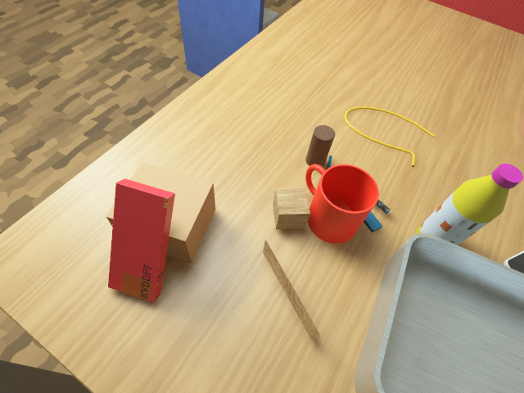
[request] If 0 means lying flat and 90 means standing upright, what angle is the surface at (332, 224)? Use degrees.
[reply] about 90 deg
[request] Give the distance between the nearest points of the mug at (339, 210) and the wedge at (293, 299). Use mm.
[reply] about 83 mm
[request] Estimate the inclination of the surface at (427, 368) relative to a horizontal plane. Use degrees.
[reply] about 0 deg
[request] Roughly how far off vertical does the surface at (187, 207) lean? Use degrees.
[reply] about 90 deg
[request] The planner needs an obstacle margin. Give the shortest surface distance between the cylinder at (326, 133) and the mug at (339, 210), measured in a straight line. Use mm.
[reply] about 53 mm
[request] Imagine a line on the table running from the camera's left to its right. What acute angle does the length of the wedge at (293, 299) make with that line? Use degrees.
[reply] about 62 deg
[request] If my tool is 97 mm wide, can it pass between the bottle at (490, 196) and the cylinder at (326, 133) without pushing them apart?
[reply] yes
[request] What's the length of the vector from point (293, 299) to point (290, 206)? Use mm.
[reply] about 140 mm
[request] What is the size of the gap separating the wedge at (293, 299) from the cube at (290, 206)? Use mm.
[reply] about 39 mm
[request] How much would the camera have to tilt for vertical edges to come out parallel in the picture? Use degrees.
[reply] about 57 deg
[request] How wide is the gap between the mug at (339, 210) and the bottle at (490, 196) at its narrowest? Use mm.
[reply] about 102 mm
